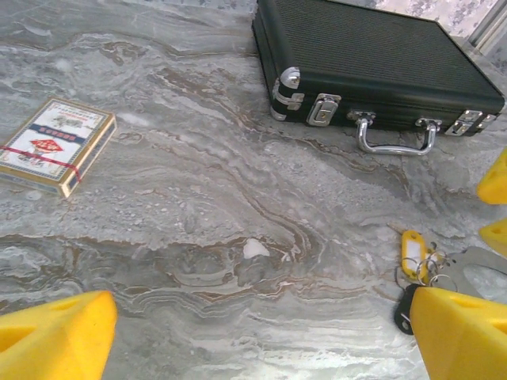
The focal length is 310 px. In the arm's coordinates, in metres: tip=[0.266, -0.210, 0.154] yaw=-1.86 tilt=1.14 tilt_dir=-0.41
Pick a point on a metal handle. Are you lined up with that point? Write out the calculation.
Metal handle: at (363, 122)
Where the gripper would land if lowered vertically: (207, 375)
Error right in the picture: about 0.143 m
Error up in the picture: about 0.247 m
Picture right, in the arm's axes = (cos(yaw), sin(yaw)) = (cos(-1.86), sin(-1.86)) = (-0.285, -0.958)
Picture up, in the arm's axes = (-sin(yaw), cos(yaw)) = (0.958, -0.285)
Move = error right * picture right + error up * picture up = 0.143 * (-0.285, -0.958) + 0.247 * (0.958, -0.285) = (0.196, -0.207) m
New position = tip + move = (0.266, -0.210) + (0.196, -0.207) = (0.462, -0.417) m
Distance to move = sqrt(0.196^2 + (-0.207)^2) = 0.285 m
Lined up (within 0.02 m)? 0.285 >= 0.02, so no
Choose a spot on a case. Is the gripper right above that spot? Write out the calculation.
Case: at (344, 63)
Where the gripper would land if lowered vertically: (207, 375)
Error right in the picture: about 0.109 m
Error up in the picture: about 0.292 m
Picture right, in the arm's axes = (cos(yaw), sin(yaw)) = (cos(-1.86), sin(-1.86)) = (-0.285, -0.958)
Picture up, in the arm's axes = (-sin(yaw), cos(yaw)) = (0.958, -0.285)
Move = error right * picture right + error up * picture up = 0.109 * (-0.285, -0.958) + 0.292 * (0.958, -0.285) = (0.249, -0.188) m
New position = tip + move = (0.266, -0.210) + (0.249, -0.188) = (0.515, -0.398) m
Distance to move = sqrt(0.249^2 + (-0.188)^2) = 0.312 m
Lined up (within 0.02 m)? 0.312 >= 0.02, so no
